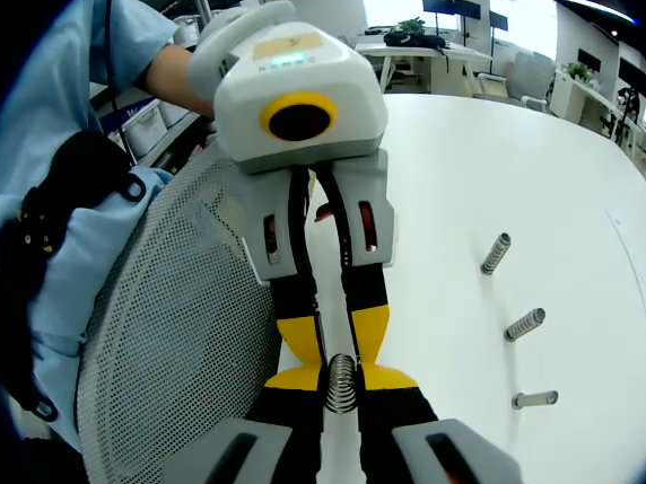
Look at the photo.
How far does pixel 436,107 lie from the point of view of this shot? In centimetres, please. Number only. 47.6
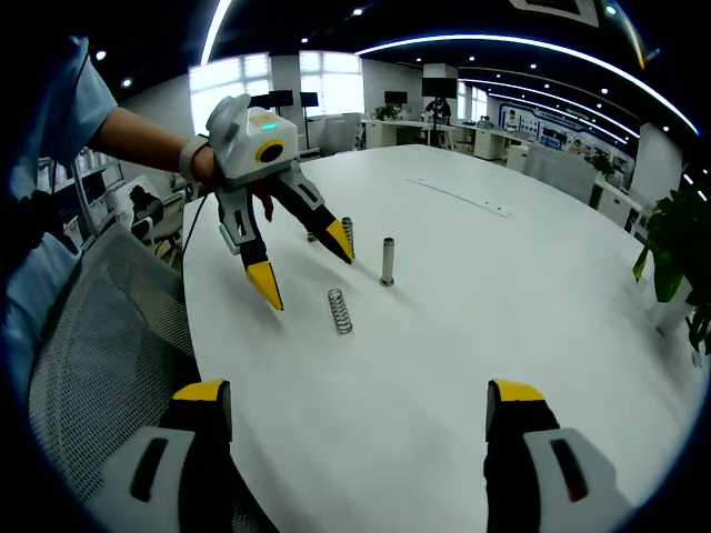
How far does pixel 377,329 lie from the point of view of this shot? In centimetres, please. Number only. 23.0
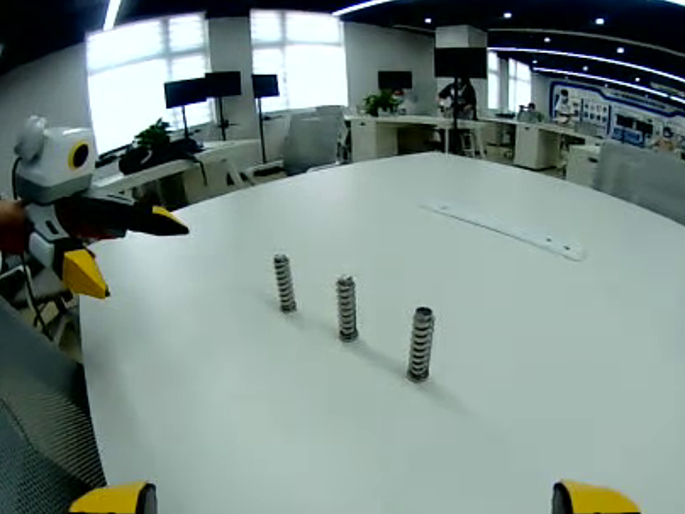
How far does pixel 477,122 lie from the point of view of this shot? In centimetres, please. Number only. 404.7
